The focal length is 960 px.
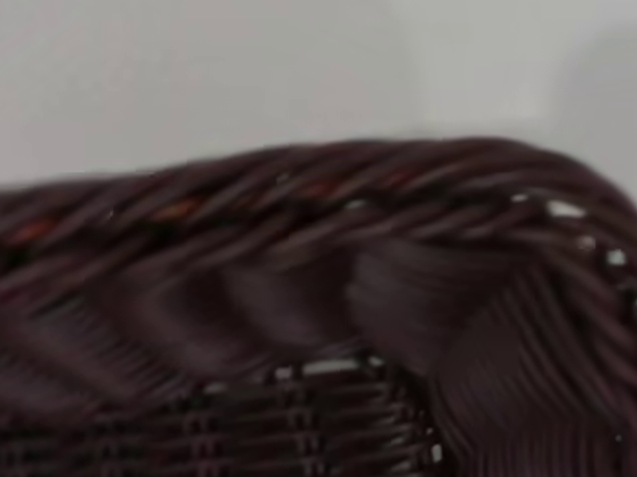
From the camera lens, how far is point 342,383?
0.279m

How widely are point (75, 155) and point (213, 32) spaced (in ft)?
0.180

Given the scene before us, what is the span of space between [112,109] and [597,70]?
150 millimetres

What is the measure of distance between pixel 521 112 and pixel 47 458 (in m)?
0.169

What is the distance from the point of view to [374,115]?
0.295m

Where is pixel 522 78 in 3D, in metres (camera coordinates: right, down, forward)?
(0.064, -0.050, 0.297)

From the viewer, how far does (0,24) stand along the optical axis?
0.297 metres

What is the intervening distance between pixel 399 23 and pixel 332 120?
3.8 cm

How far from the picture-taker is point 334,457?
0.904ft

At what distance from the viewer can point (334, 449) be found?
0.276m

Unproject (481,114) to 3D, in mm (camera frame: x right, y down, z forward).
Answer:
(50, -39, 295)

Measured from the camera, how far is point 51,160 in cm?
29.2

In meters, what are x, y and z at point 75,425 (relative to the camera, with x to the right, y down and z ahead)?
(-0.066, 0.051, 0.275)

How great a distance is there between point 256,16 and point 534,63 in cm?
8.8

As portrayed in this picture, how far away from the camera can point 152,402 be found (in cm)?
27.5

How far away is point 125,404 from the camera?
0.899 feet

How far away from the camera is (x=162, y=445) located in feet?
0.903
